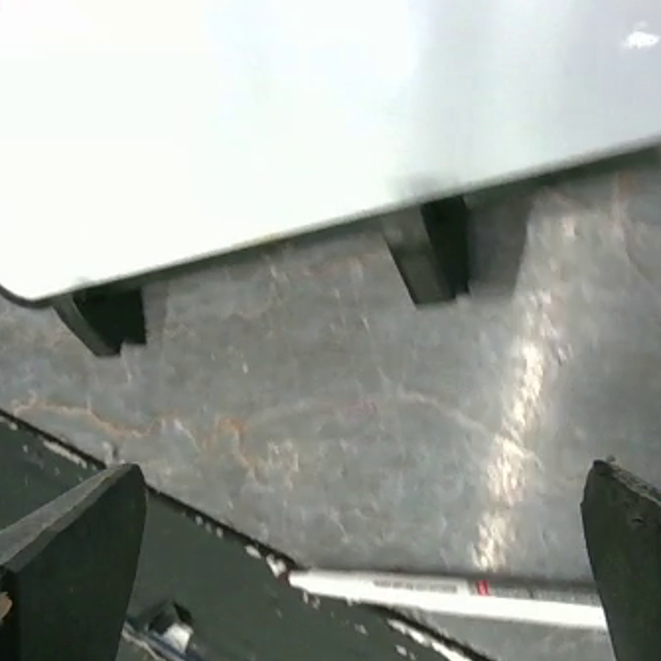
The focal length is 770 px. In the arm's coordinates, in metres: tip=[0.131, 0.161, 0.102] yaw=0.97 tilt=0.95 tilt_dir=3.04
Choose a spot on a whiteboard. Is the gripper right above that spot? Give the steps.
Whiteboard: at (111, 95)
Going straight down, the gripper lands at: (540, 430)
Error right in the picture ≈ -0.109 m
Error up in the picture ≈ 0.100 m
Picture right, in the arm's axes = (cos(yaw), sin(yaw)) = (cos(0.97), sin(0.97)) = (0.565, 0.825)
Picture up, in the arm's axes = (-sin(yaw), cos(yaw)) = (-0.825, 0.565)
Move = error right × picture right + error up × picture up = -0.109 × (0.565, 0.825) + 0.100 × (-0.825, 0.565) = (-0.144, -0.033) m
New position = tip + move = (0.131, 0.161) + (-0.144, -0.033) = (-0.013, 0.128) m
Length of the move = √((-0.144)² + (-0.033)²) = 0.148 m
Lined up (within 0.02 m)? 0.148 ≥ 0.02, so no
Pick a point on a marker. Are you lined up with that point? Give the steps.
Marker: at (523, 602)
Going straight down, the gripper lands at: (540, 430)
Error right in the picture ≈ -0.003 m
Error up in the picture ≈ -0.052 m
Picture right, in the arm's axes = (cos(yaw), sin(yaw)) = (cos(0.97), sin(0.97)) = (0.565, 0.825)
Picture up, in the arm's axes = (-sin(yaw), cos(yaw)) = (-0.825, 0.565)
Move = error right × picture right + error up × picture up = -0.003 × (0.565, 0.825) + (-0.052) × (-0.825, 0.565) = (0.041, -0.032) m
New position = tip + move = (0.131, 0.161) + (0.041, -0.032) = (0.172, 0.129) m
Length of the move = √(0.041² + (-0.032)²) = 0.052 m
Lined up (within 0.02 m)? 0.052 ≥ 0.02, so no
